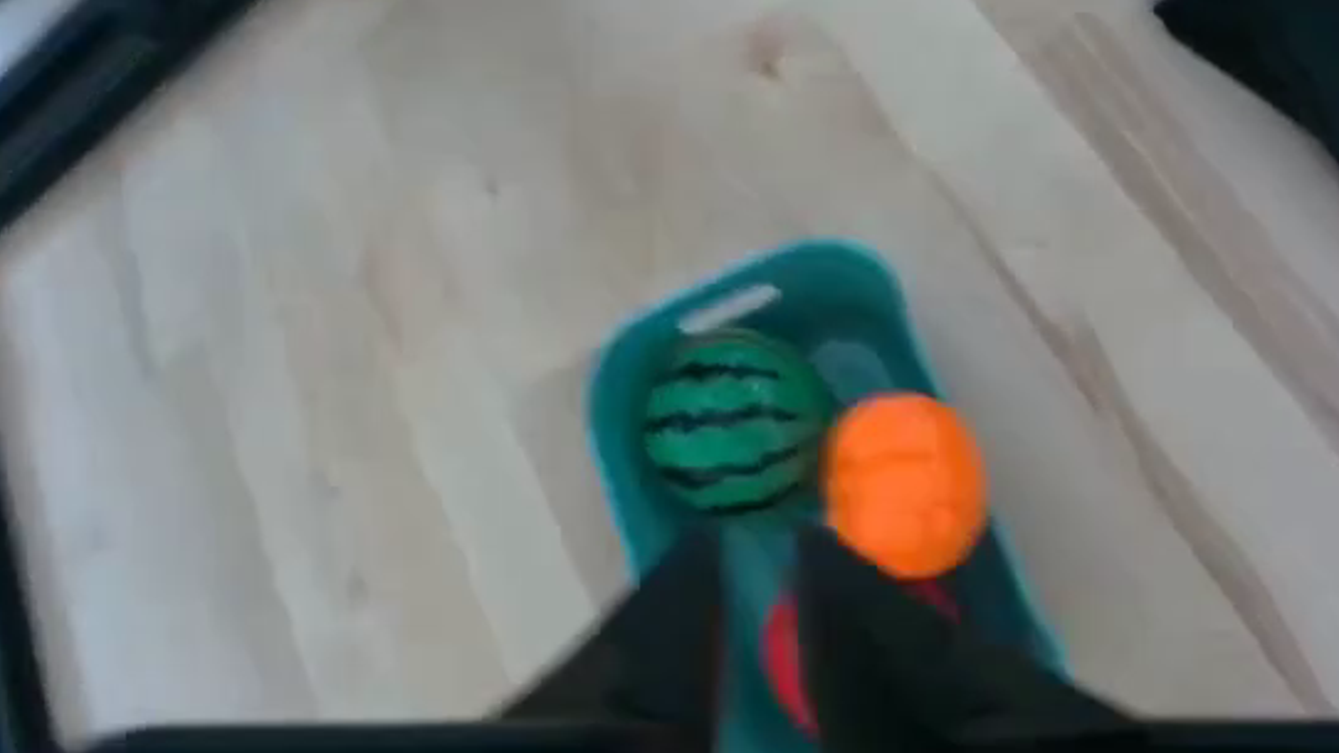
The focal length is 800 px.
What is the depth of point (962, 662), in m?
0.07
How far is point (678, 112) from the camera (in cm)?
32.2
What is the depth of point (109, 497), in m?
0.41
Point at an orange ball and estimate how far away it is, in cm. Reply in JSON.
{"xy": [902, 482], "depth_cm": 20.7}
